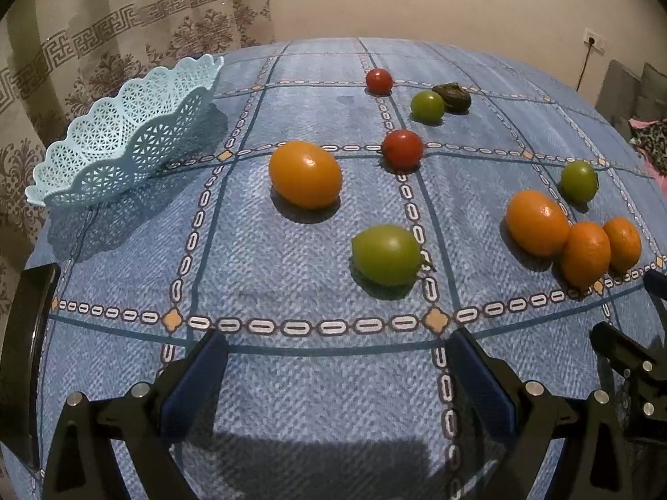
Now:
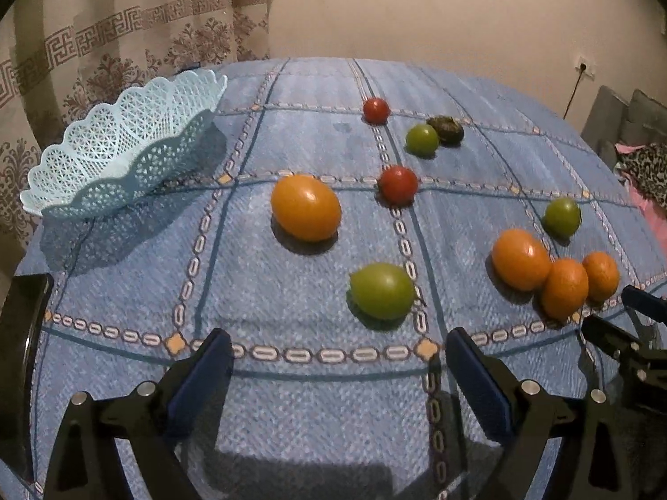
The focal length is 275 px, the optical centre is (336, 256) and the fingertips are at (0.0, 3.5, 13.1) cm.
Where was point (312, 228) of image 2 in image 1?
[312, 194]
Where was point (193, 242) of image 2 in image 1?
[193, 218]
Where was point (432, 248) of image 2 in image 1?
[442, 212]
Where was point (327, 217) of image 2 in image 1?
[327, 183]
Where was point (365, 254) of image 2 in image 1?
[369, 219]
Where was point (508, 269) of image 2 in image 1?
[524, 233]
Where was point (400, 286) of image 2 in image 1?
[406, 250]
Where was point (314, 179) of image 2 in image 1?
[313, 146]
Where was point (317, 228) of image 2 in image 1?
[317, 194]
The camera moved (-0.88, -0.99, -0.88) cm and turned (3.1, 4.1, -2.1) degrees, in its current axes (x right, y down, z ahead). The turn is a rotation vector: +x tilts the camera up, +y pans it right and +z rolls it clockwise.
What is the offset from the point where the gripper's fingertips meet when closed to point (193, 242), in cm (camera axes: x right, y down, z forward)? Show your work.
Match in image 1: (193, 218)
Lens distortion: significant, but it mostly cancels in the depth
Without the rotation = (193, 218) rotated by (-3.1, -4.1, 2.1) degrees = (169, 226)
Shift in x = 169 − 193 = -24 px
Pixels from centre = 169 − 336 = -167 px
Depth = (focal length × move right − pixels from centre × move ahead) / shift = (275 × (-0.88) − (-167) × (-0.88)) / (-24) = (-242 − 146.96) / (-24) = -388.96 / (-24) = 16.2 cm
Right of the camera ≈ -9.3 cm
Down from the camera ≈ -0.9 cm
Offset = (right, down, depth) − fingertips = (-9.3, -0.9, 16.2) − (0.0, 3.5, 13.1) = (-9.3, -4.4, 3.1) cm
Between the fingers? no
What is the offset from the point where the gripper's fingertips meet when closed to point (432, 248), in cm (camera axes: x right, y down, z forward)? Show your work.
Match in image 1: (442, 212)
Lens distortion: small
Without the rotation = (442, 212) rotated by (-3.1, -4.1, 2.1) degrees = (421, 231)
Shift in y = 231 − 248 = -17 px
Pixels from centre = 231 − 256 = -25 px
Depth = (focal length × move down − pixels from centre × move ahead) / shift = (275 × (-0.99) − (-25) × (-0.88)) / (-17) = (-272.25 − 22) / (-17) = -294.25 / (-17) = 17.3 cm
Right of the camera ≈ 6.3 cm
Down from the camera ≈ -0.5 cm
Offset = (right, down, depth) − fingertips = (6.3, -0.5, 17.3) − (0.0, 3.5, 13.1) = (6.3, -4.0, 4.2) cm
Between the fingers? no
